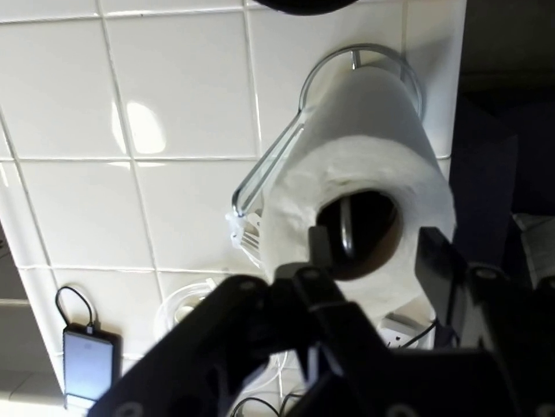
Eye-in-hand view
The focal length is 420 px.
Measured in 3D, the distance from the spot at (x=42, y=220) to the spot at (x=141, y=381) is 55.3 cm.
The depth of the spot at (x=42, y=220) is 56.4 cm.
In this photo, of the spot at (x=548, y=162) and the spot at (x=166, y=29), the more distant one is the spot at (x=548, y=162).
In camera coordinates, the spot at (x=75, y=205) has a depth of 54.7 cm.
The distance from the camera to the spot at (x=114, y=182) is 52.5 cm.
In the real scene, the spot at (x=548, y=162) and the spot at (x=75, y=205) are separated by 88.4 cm, point to point.
